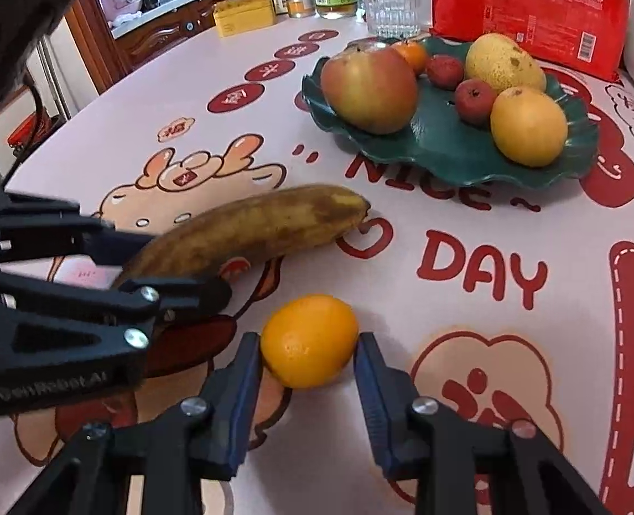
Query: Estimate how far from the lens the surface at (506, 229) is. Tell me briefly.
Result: The surface at (506, 229) sits about 16.8 centimeters away.
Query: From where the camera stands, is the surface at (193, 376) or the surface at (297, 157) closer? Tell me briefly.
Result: The surface at (193, 376) is closer to the camera.
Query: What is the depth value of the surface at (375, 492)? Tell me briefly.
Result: Somewhere near 10.3 centimeters.
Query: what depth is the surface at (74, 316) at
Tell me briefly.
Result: Roughly 8.6 centimeters from the viewpoint.
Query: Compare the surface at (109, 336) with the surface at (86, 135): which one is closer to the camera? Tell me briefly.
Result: The closer one is the surface at (109, 336).
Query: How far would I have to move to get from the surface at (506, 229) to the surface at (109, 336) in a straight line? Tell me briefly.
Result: Straight line: 19.0 centimeters.
